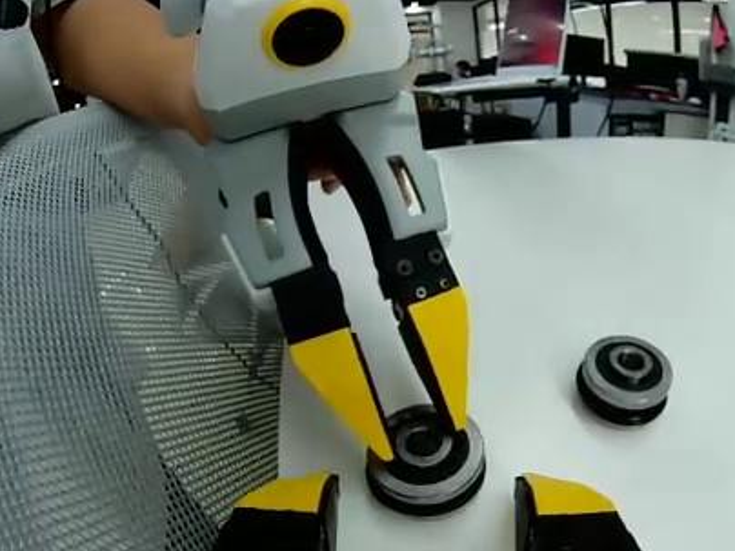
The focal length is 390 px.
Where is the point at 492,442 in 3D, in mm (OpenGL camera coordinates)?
(48, -67, -136)

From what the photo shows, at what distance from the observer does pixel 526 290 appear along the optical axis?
221 millimetres

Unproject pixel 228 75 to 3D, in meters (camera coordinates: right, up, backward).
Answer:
(-0.046, 0.062, -0.104)

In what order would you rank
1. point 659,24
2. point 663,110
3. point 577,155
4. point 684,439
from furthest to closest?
point 659,24 → point 663,110 → point 577,155 → point 684,439

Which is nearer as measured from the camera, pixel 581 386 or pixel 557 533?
pixel 557 533

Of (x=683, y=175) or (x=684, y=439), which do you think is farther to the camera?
(x=683, y=175)

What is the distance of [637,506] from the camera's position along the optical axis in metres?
0.092

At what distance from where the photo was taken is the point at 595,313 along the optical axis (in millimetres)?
189

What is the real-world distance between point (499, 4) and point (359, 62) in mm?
5456

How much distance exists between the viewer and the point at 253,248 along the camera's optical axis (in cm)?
12.8

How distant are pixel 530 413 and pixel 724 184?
0.513 metres

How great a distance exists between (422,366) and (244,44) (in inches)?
4.80

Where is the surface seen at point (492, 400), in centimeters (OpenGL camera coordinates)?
(5.3, -5.5, -15.5)

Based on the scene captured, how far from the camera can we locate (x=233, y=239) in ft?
0.424

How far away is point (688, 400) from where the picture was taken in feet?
0.397

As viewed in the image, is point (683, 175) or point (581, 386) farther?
point (683, 175)

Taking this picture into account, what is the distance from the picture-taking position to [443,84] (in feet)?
2.659

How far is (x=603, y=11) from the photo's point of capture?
8.527 feet

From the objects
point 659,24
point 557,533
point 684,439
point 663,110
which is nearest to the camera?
point 557,533

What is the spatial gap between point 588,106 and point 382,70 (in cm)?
202.7

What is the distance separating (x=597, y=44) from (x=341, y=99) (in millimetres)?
2658

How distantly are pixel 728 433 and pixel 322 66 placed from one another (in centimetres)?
21.8

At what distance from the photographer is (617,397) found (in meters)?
0.119
